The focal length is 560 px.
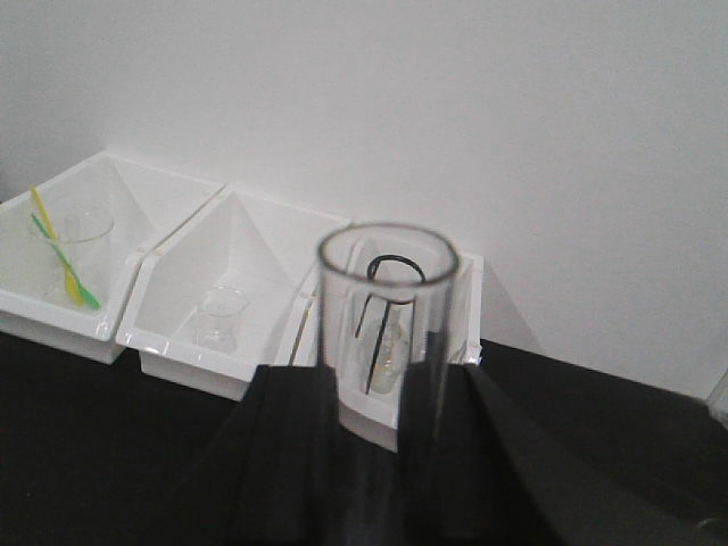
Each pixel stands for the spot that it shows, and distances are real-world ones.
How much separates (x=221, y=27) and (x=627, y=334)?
0.574 m

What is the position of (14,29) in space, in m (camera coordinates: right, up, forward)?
(-0.395, 0.256, 0.638)

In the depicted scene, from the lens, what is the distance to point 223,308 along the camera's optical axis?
643mm

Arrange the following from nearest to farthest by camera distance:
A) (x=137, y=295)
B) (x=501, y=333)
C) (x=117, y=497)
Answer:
(x=117, y=497) → (x=137, y=295) → (x=501, y=333)

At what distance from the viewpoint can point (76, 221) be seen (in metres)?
0.604

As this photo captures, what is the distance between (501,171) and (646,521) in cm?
56.4

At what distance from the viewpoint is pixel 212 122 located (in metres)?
0.643

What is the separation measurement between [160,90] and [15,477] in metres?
0.412

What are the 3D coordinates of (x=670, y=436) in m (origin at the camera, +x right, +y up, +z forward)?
(0.338, -0.200, 0.626)

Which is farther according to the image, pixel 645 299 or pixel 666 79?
pixel 645 299

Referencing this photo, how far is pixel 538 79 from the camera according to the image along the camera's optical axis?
1.817 ft

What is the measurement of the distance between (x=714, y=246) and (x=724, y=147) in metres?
0.109

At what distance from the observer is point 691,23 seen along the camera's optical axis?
50.8 cm

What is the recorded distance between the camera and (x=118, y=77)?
0.640 metres

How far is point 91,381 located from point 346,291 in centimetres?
50.6

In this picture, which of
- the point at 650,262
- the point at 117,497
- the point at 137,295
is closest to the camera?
the point at 117,497

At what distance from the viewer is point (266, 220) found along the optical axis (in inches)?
26.64

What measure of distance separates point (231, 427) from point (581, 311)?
2.097 feet

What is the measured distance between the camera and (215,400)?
0.538m

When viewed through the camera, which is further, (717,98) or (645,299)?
(645,299)

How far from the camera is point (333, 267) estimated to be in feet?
0.357

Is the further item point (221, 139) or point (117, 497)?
point (221, 139)

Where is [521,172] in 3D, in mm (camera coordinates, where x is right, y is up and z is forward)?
(168, 88, 601)
